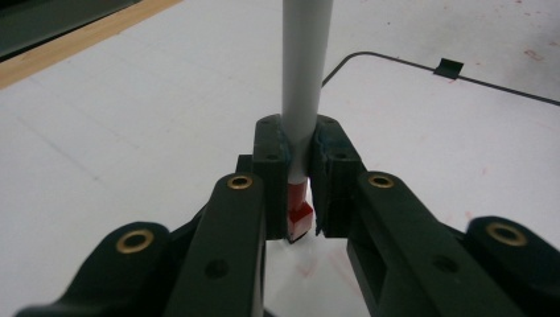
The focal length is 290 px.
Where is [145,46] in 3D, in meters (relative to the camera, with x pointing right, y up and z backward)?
(-0.128, 0.107, -0.271)

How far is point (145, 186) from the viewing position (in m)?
0.165

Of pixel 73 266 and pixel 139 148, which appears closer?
pixel 73 266

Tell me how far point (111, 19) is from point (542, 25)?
17.85 inches

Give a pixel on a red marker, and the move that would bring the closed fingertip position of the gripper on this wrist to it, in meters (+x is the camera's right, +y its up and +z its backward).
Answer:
(303, 124), offset (0.003, 0.007, 0.011)

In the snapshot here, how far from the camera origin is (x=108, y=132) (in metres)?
0.196

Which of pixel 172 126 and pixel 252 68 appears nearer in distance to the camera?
pixel 172 126

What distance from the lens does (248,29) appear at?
282mm

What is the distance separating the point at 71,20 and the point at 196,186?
5.217ft

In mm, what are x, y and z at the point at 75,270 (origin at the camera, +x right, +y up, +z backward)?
(-97, -53, -135)

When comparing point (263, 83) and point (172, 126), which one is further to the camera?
point (263, 83)

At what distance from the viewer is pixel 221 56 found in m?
0.253

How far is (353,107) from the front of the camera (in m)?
0.194

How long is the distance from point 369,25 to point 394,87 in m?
0.106

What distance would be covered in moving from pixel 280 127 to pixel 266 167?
0.026 metres

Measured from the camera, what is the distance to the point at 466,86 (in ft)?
0.665

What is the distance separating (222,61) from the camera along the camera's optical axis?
248mm

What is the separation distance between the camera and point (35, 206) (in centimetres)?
15.9
